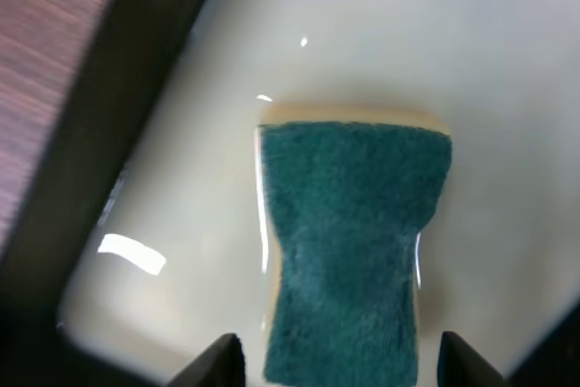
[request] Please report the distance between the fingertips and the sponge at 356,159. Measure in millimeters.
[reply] Something like 51 millimeters.
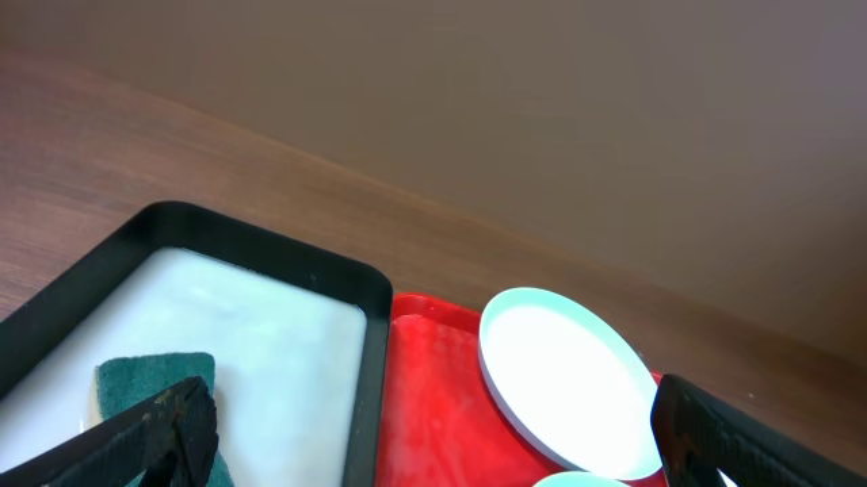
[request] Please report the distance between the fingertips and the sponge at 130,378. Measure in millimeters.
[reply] Something like 195 millimeters.
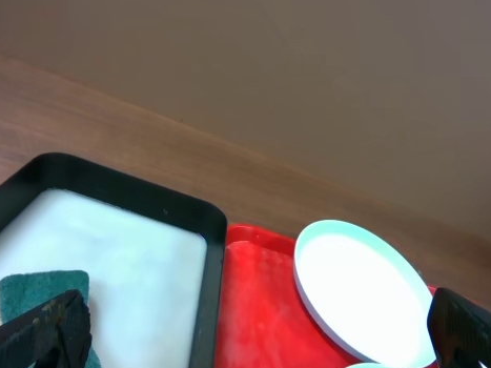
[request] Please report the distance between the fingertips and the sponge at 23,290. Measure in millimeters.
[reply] Something like 195 millimeters.
